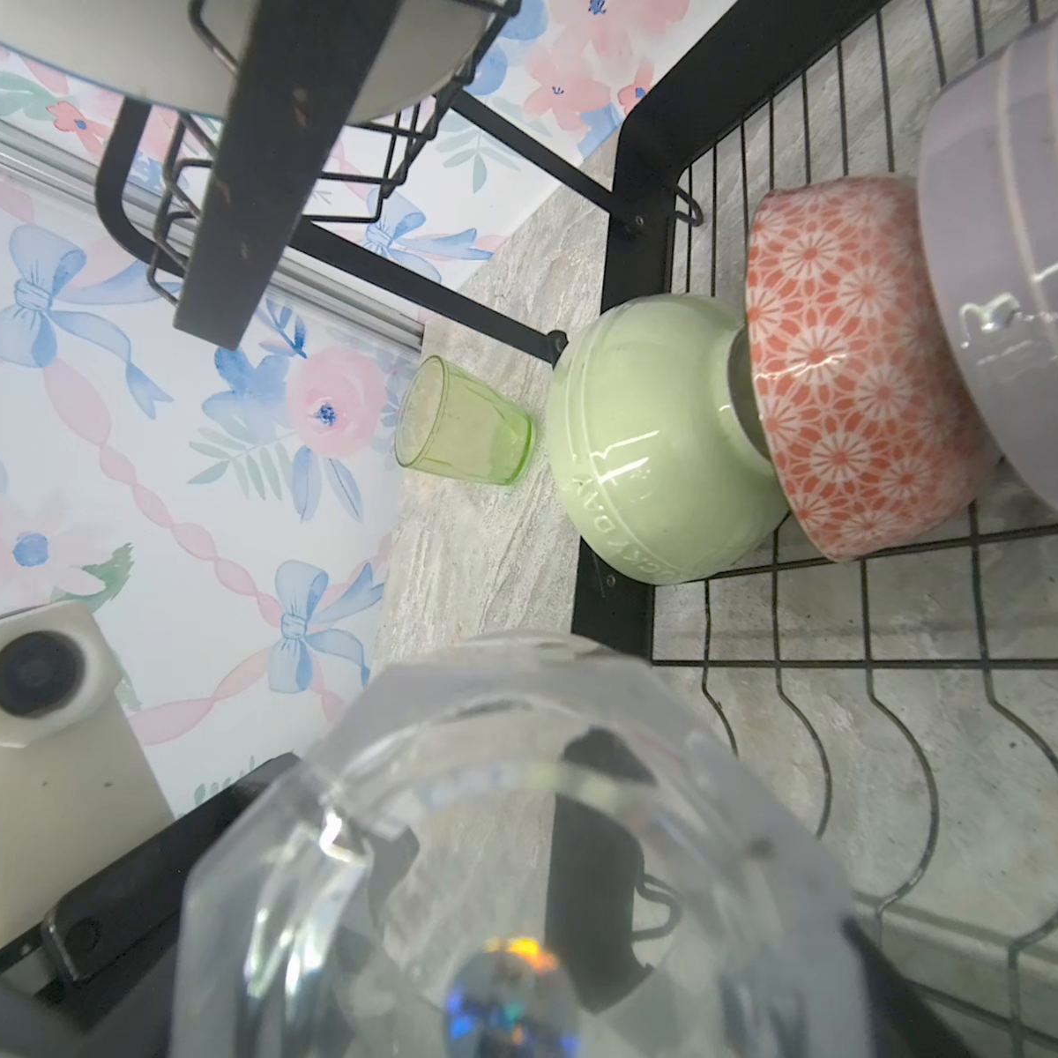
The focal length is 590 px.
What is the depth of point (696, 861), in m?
0.072
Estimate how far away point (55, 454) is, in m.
0.583
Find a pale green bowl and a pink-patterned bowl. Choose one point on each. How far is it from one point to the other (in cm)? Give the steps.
Pale green bowl: pixel (669, 490), depth: about 20.8 cm
Pink-patterned bowl: pixel (881, 450), depth: about 15.2 cm
Difference across the image: about 4.1 cm
Depth difference = 20.8 - 15.2 = 5.6 cm
Straight-line distance = sqrt(difference across the image^2 + depth difference^2) = sqrt(4.1^2 + 5.6^2) = 6.9 cm
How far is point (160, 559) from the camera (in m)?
0.619
